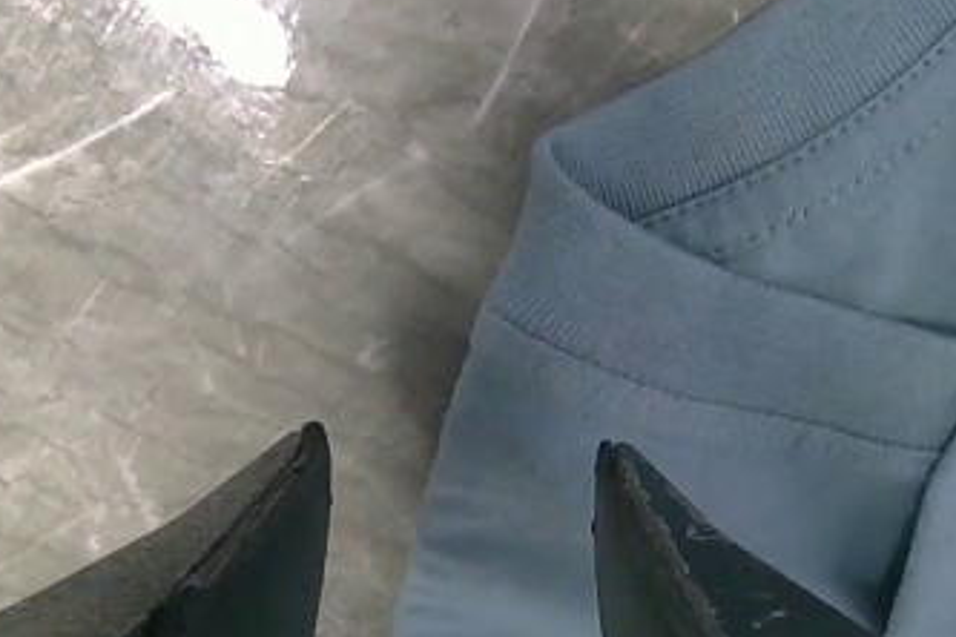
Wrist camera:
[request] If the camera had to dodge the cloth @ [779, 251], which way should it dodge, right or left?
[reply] left
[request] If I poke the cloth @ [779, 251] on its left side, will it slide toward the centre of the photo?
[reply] no
